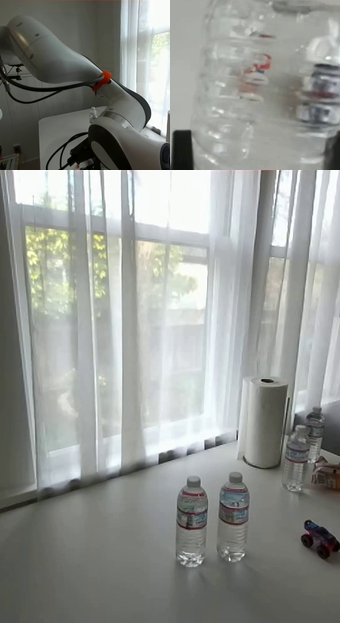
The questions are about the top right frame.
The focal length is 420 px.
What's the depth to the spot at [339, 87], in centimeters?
Close to 15.2 cm.

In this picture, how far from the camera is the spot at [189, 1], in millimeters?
406 mm, roughly.

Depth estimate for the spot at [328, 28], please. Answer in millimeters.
That's 150 mm.

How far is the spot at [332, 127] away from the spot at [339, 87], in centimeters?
Approximately 1.5 cm.

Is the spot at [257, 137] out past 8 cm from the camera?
Yep.

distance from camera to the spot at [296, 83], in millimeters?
Approximately 151 mm.

